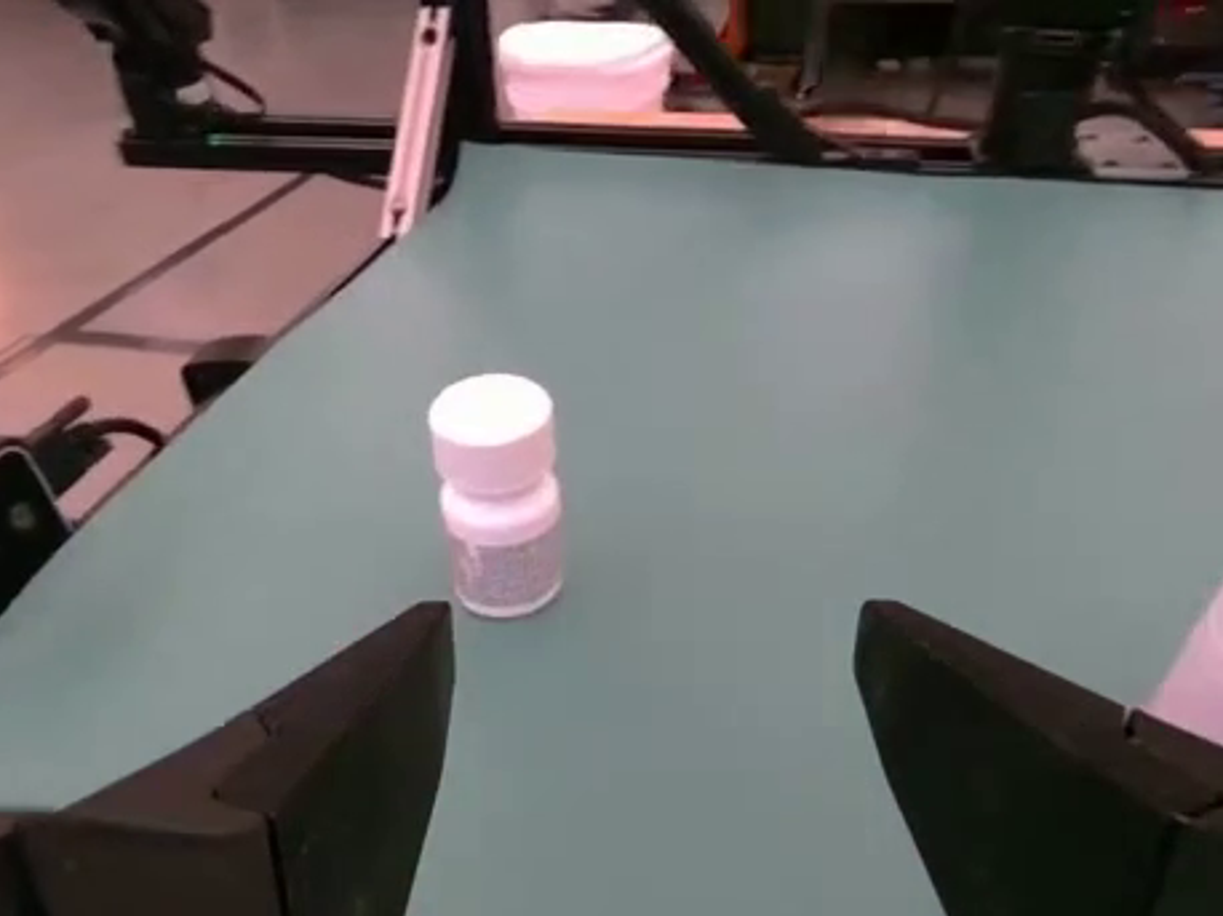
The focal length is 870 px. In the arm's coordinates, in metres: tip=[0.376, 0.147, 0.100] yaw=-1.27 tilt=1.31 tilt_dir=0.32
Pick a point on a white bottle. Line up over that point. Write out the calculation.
White bottle: pixel (492, 412)
Going straight down, the gripper lands: below the picture
Offset right in the picture ≈ -0.035 m
Offset up in the picture ≈ 0.124 m
Picture right, in the arm's axes = (cos(yaw), sin(yaw)) = (cos(-1.27), sin(-1.27)) = (0.296, -0.955)
Picture up, in the arm's axes = (-sin(yaw), cos(yaw)) = (0.955, 0.296)
Move = offset right × picture right + offset up × picture up = -0.035 × (0.296, -0.955) + 0.124 × (0.955, 0.296) = (0.108, 0.070) m
Target = tip + move = (0.376, 0.147) + (0.108, 0.070) = (0.484, 0.217) m
Distance to move = √(0.108² + 0.070²) = 0.129 m
Lined up to begin with (within 0.02 m)? 0.129 ≥ 0.02, so no
